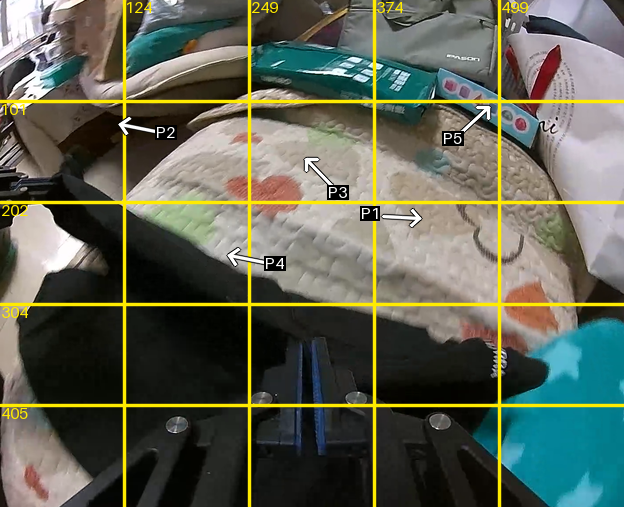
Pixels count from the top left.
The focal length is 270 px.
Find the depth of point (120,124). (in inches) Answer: 34.8 in
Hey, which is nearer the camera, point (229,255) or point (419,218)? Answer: point (229,255)
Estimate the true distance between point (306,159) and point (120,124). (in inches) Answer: 42.8 in
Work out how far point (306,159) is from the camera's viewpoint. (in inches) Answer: 14.2 in
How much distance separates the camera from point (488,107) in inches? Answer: 14.0 in
